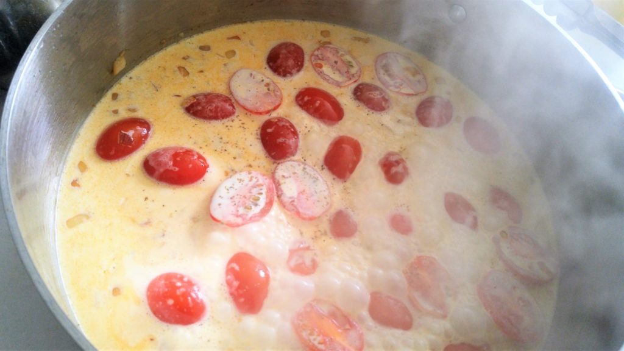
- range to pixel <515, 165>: 39.2 centimeters
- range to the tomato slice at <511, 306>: 34.5 centimeters
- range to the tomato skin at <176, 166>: 34.6 centimeters
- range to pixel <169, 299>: 31.6 centimeters
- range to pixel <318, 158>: 36.7 centimeters
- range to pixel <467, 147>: 38.8 centimeters
